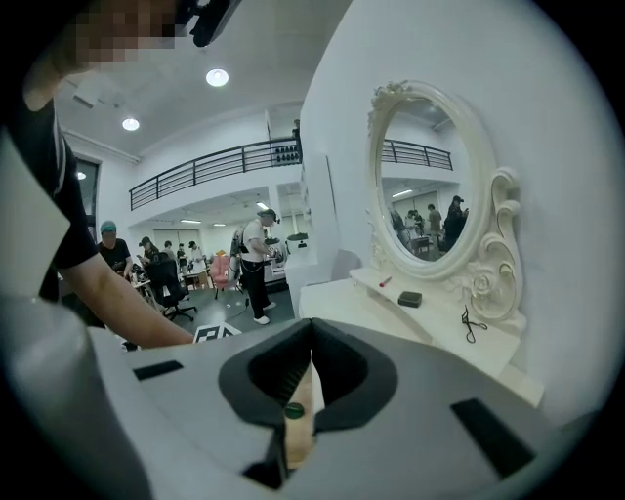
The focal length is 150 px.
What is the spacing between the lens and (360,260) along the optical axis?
1.016 metres

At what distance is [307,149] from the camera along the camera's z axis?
2.617 metres

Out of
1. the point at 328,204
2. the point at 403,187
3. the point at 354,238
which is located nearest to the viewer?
the point at 403,187

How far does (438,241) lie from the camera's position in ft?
1.219

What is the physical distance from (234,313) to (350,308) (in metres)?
2.190

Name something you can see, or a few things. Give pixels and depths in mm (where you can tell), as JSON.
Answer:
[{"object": "eyelash curler", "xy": [467, 322]}, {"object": "red stick", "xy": [387, 281], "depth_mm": 559}, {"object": "black compact", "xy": [410, 300], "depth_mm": 371}]

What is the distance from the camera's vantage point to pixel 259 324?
1.814 metres

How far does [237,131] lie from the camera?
331.7 cm

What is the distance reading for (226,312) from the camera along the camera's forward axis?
6.991 feet

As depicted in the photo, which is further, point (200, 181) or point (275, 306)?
point (200, 181)

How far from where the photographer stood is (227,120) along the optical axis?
10.598 feet

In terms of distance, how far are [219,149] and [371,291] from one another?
4926 millimetres

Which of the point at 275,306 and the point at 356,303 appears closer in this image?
the point at 356,303

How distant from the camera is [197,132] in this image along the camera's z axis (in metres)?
3.149

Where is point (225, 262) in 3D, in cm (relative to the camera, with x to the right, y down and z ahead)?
(-209.8, 35.0, 327.9)

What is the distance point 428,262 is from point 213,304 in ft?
10.885

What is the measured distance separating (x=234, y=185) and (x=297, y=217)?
248.6 centimetres

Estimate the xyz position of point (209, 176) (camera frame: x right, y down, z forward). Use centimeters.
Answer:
(-278.4, -195.8, 332.5)
